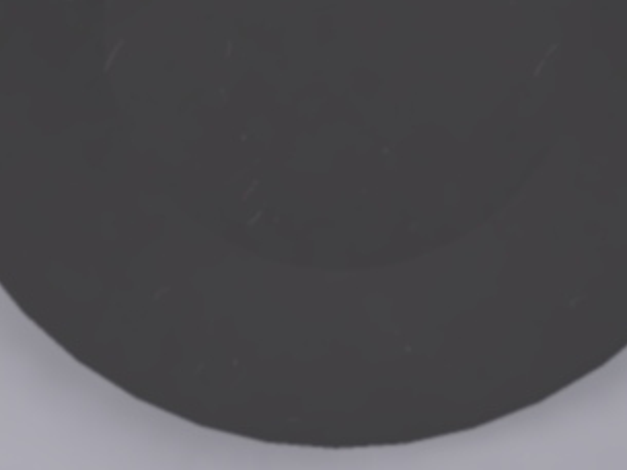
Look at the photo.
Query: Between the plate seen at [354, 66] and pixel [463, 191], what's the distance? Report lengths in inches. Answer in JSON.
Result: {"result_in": 1.7}
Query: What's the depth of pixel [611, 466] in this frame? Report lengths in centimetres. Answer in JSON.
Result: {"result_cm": 24.6}
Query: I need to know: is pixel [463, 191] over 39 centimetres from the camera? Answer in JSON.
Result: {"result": false}
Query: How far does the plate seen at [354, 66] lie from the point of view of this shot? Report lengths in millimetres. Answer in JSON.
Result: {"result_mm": 207}
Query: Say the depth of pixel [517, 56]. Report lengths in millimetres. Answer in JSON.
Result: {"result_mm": 210}
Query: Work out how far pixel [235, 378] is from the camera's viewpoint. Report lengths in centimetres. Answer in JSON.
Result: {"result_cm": 21.4}
